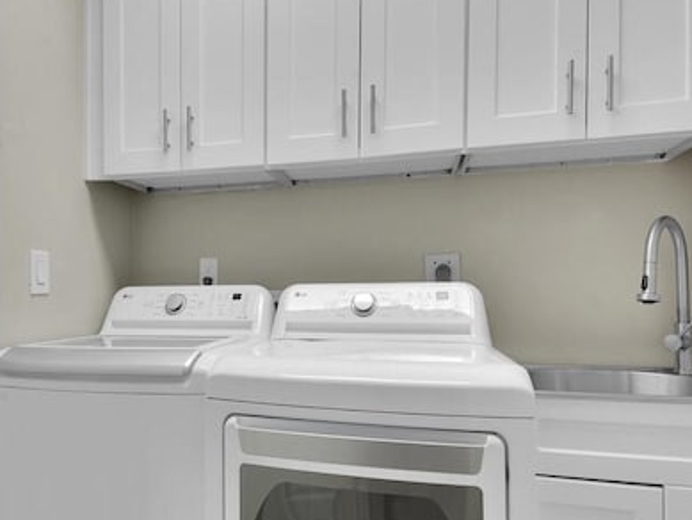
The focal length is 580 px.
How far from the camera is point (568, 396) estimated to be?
141 centimetres

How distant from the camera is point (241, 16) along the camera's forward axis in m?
1.86

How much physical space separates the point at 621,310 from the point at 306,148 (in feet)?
3.64

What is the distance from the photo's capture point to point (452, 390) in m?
1.13

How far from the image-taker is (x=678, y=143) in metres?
1.80

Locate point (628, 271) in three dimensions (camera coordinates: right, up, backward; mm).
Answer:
(872, -42, -1957)

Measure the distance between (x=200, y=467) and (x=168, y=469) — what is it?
8 centimetres

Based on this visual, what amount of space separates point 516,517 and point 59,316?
55.0 inches

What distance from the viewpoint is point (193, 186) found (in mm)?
2161

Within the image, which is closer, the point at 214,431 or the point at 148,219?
the point at 214,431

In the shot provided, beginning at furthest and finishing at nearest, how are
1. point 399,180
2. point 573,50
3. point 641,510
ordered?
point 399,180, point 573,50, point 641,510

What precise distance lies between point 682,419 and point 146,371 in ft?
3.89

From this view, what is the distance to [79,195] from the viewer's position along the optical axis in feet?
6.11

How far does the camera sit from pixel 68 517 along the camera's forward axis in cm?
126

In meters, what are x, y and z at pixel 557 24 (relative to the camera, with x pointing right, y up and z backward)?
(0.56, 0.63, -1.70)

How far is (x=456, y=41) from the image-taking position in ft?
5.74

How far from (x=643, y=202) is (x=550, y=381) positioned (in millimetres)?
636

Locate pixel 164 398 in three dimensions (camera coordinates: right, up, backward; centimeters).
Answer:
(-41, -31, -126)

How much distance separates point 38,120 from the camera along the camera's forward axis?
166cm

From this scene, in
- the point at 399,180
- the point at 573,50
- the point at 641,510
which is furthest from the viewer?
the point at 399,180

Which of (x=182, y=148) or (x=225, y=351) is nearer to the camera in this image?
(x=225, y=351)

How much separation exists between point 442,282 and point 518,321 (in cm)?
30

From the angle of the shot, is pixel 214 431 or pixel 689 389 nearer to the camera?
pixel 214 431
